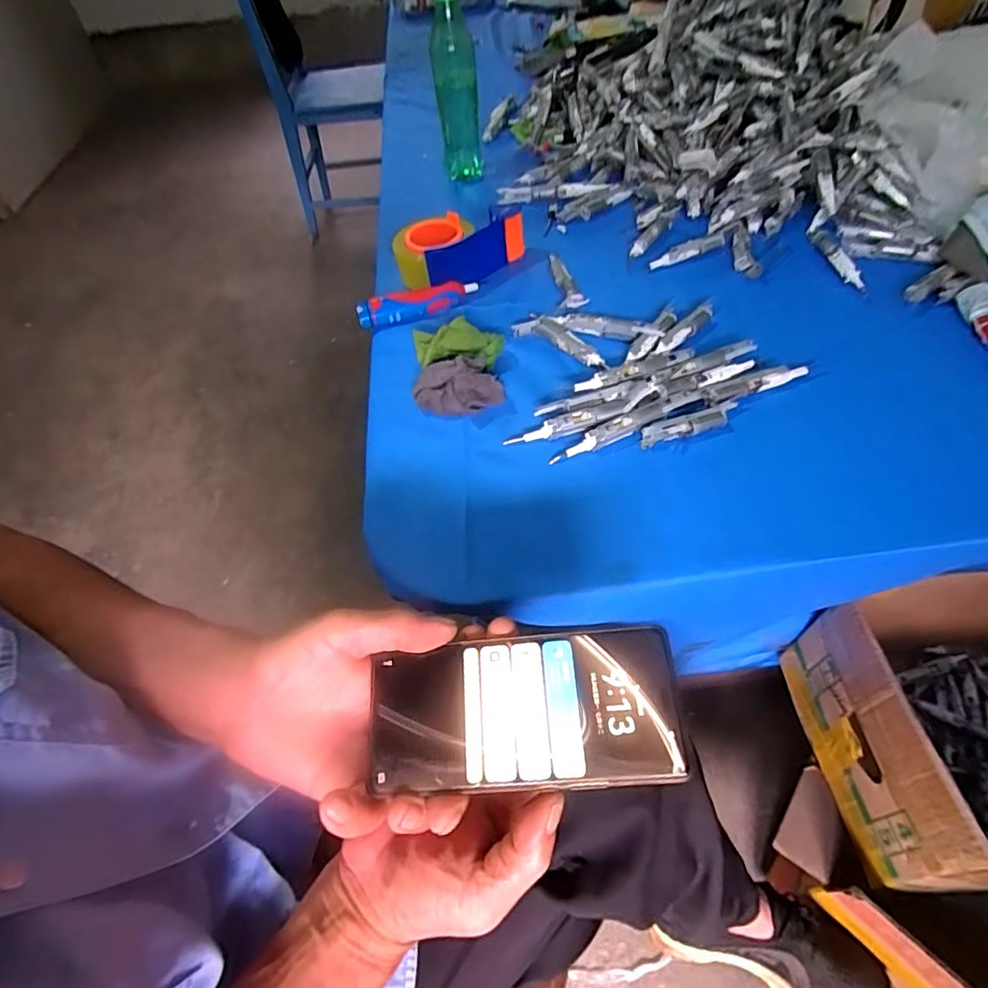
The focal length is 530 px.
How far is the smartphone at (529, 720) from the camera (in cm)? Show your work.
Edge pixels: (371, 716), (680, 704)
Real size parallel to the image plane ≈ 16.5 cm
Apparent size = √((680 − 371)² + (716 − 704)²) = 309 px
Depth = focal length × real size / apparent size = 530 × 16.5 / 309 = 28.3 cm
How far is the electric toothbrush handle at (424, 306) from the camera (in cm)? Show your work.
Edge pixels: (357, 316), (477, 291)
Real size parallel to the image plane ≈ 14.5 cm
Apparent size = √((477 − 357)² + (316 − 291)²) = 123 px
Depth = focal length × real size / apparent size = 530 × 14.5 / 123 = 62.5 cm
